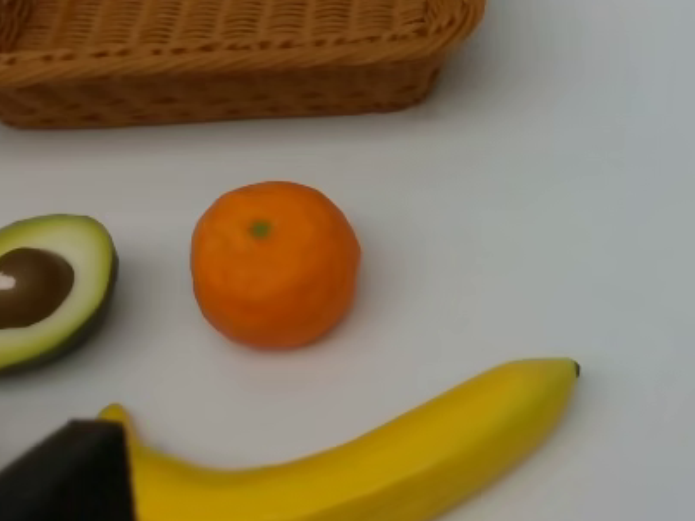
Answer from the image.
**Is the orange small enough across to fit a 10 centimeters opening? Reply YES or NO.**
YES

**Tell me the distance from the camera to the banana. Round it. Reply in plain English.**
The z-distance from the camera to the banana is 37 centimeters.

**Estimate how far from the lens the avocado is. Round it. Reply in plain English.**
The distance from the camera to the avocado comes out to 43 centimeters.

